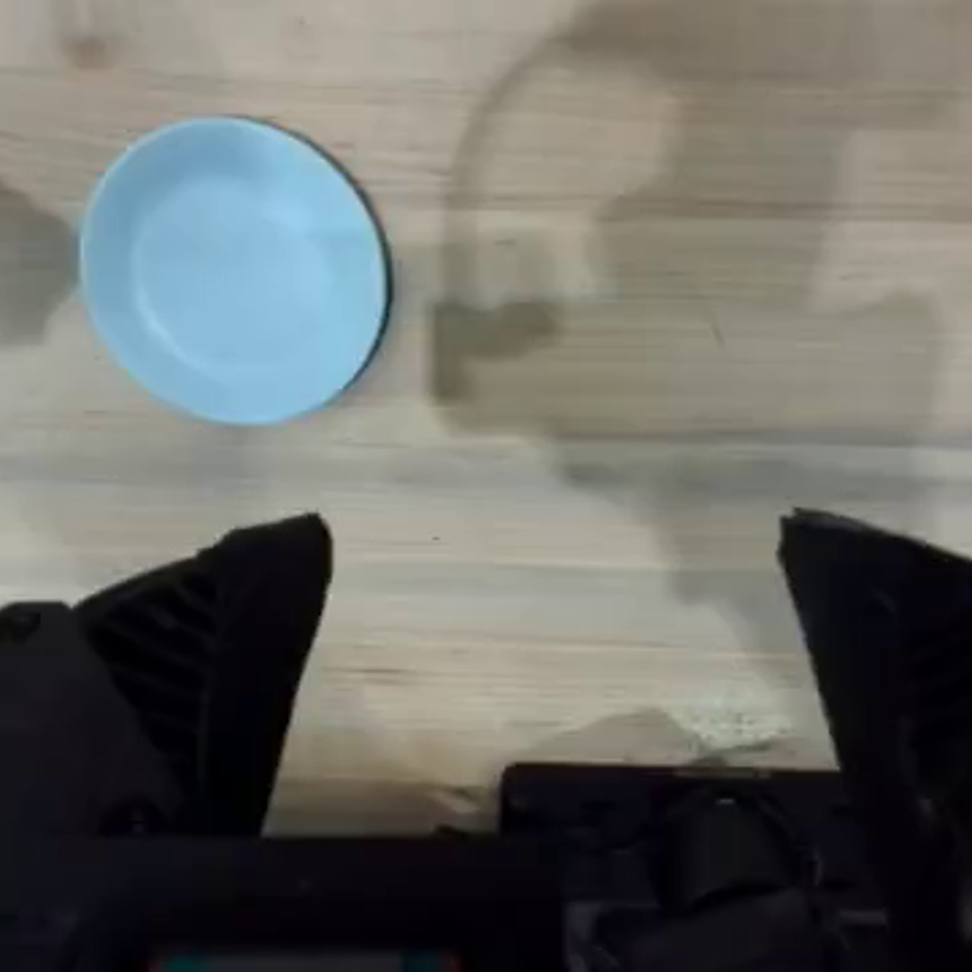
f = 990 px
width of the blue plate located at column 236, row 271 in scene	11.7 cm
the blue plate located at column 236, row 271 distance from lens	37.4 cm
